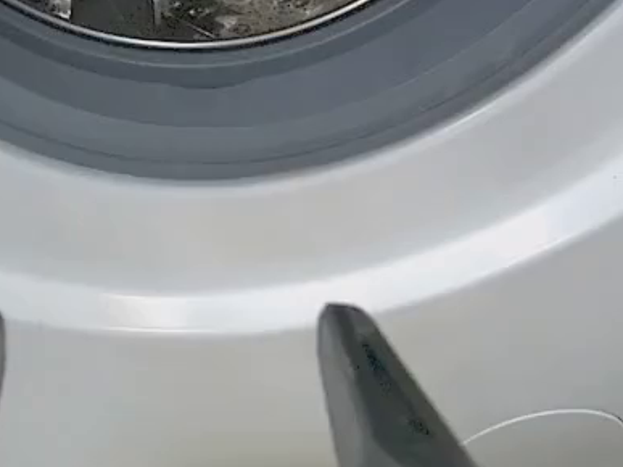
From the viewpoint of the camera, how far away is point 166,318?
0.377 m

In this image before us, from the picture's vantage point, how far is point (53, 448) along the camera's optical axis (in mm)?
424

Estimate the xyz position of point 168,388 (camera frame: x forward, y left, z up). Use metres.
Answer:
(0.405, 0.076, -0.081)

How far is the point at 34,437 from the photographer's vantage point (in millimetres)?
414

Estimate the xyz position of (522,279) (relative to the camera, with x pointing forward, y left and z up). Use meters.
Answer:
(0.392, -0.096, -0.023)

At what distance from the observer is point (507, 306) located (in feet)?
1.325

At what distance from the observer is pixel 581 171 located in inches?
14.92

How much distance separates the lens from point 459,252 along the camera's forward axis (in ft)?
1.276

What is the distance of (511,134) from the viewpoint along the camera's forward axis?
1.185 ft

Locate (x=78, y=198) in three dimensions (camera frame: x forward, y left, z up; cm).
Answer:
(34.7, 10.5, 1.6)

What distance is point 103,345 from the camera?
0.376m

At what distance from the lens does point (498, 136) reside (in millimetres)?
361

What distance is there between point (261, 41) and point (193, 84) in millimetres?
40
